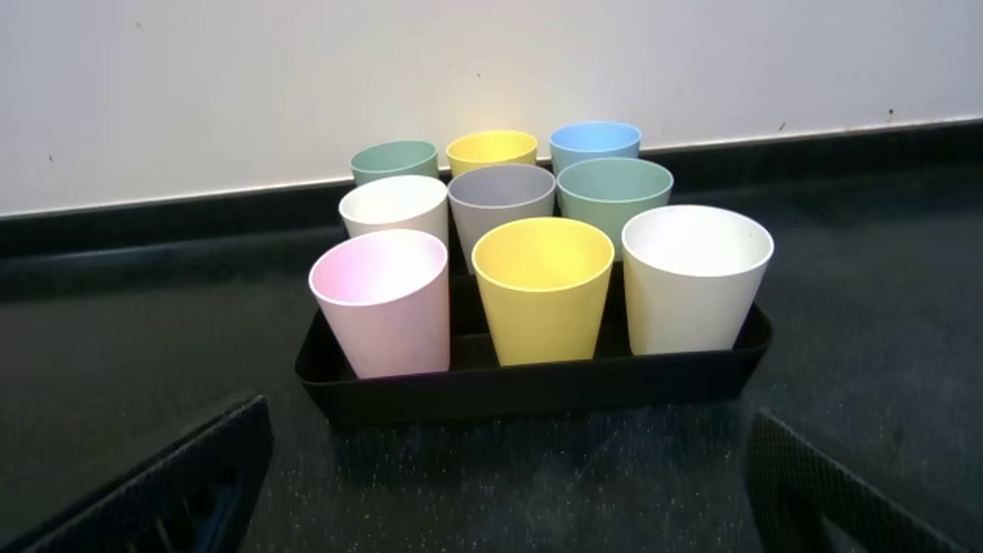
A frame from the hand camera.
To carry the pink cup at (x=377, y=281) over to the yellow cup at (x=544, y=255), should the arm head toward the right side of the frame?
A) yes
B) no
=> A)
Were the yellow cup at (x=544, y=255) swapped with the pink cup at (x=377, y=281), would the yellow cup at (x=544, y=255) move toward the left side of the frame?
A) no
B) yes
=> B)
